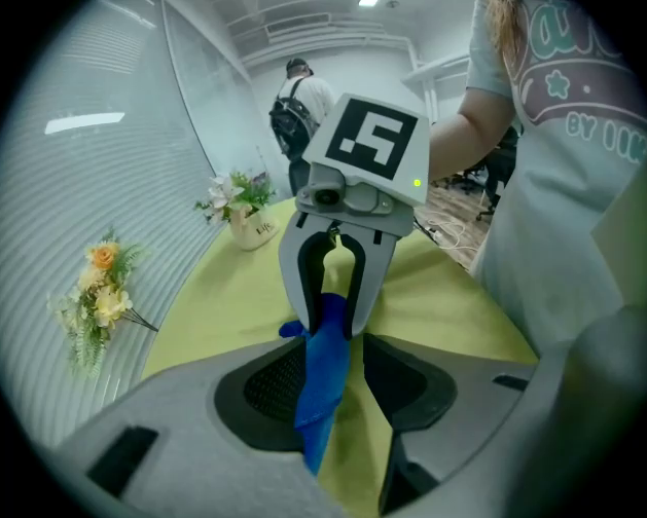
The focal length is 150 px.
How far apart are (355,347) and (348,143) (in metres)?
0.18

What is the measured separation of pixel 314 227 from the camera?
132 mm

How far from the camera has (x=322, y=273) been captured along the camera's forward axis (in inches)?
7.13

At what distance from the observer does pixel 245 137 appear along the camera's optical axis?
115.6 cm

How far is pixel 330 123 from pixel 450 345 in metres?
0.22

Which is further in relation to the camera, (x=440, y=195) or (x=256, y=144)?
(x=440, y=195)

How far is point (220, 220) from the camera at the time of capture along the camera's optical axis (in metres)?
0.31

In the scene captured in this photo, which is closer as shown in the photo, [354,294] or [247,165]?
[354,294]

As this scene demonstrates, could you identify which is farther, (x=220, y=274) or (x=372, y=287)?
(x=220, y=274)

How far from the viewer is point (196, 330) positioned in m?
0.22

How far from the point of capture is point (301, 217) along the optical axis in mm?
136

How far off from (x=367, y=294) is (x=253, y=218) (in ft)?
1.07

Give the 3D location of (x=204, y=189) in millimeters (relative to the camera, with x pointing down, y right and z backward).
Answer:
(-305, -529, -562)

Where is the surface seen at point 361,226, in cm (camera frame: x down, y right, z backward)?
(-2.7, 3.2, -12.5)

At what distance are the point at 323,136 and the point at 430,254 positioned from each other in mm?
209

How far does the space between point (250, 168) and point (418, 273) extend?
149.1cm

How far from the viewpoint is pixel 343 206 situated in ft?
0.39

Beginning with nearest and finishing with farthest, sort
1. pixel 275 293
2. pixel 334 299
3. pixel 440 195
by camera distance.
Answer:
1. pixel 334 299
2. pixel 275 293
3. pixel 440 195

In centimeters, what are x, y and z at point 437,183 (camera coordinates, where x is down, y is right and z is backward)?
(-133.0, 197.7, -216.3)

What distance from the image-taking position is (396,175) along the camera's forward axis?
8.7 centimetres

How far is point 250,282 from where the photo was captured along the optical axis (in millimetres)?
277

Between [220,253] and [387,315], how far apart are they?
1.562 feet

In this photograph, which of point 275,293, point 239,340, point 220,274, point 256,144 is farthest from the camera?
point 256,144
